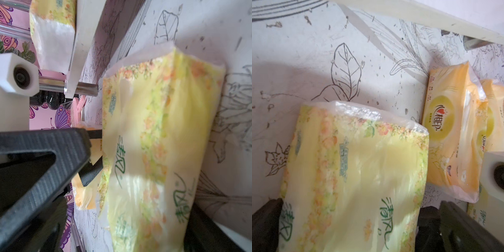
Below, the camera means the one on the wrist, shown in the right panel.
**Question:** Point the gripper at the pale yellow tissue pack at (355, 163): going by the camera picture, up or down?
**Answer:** up

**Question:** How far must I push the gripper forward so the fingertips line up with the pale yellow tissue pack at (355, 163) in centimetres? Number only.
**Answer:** 0.6

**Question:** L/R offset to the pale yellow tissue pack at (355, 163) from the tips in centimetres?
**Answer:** 0.4 left

